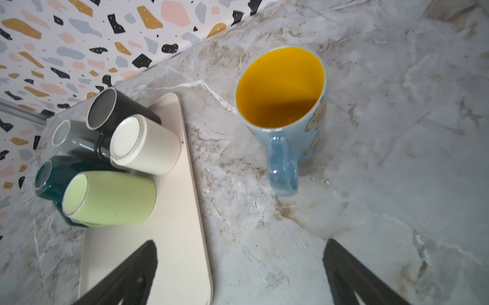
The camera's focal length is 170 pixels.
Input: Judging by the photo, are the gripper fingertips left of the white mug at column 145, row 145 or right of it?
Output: Right.
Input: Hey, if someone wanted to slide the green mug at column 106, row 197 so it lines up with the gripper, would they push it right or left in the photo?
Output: Right.
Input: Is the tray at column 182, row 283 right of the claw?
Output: Nope.
